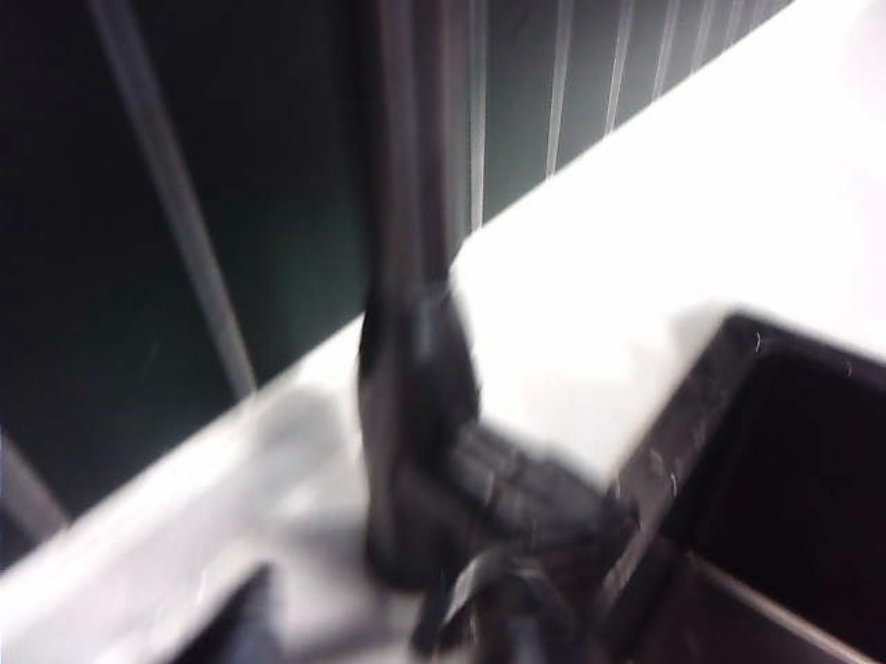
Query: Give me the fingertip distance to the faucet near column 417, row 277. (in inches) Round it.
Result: 3 inches
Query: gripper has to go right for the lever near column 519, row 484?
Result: Yes
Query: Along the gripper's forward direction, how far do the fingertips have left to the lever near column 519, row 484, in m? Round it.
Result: 0.07 metres
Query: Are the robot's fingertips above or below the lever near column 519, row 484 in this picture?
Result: Below
